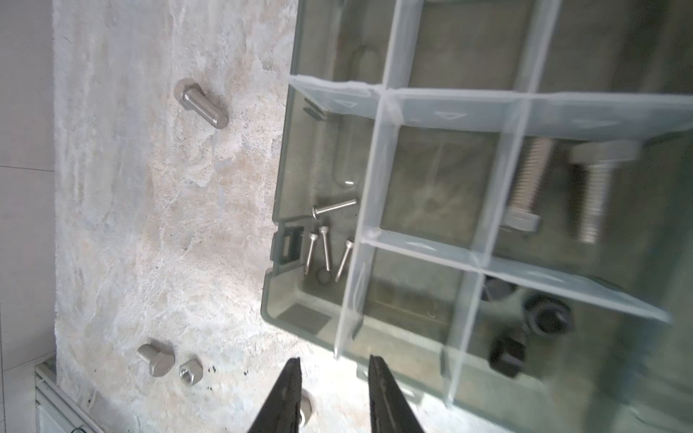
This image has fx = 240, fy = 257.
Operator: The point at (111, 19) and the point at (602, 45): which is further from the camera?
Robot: point at (111, 19)
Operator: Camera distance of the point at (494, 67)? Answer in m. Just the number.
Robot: 0.150
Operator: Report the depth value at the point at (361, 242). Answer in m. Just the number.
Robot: 0.139
